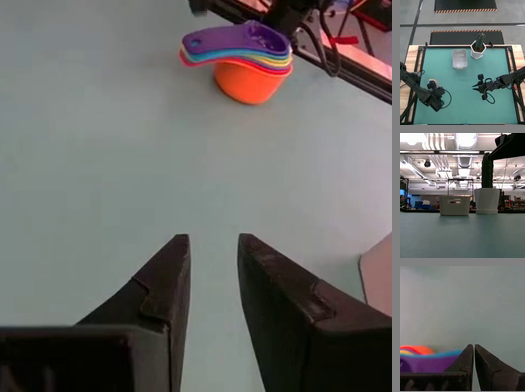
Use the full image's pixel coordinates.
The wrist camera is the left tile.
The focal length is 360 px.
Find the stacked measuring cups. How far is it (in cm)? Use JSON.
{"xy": [239, 58], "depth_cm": 37.6}
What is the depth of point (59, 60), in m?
0.360
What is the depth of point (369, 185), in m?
0.438
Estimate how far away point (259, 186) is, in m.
0.365
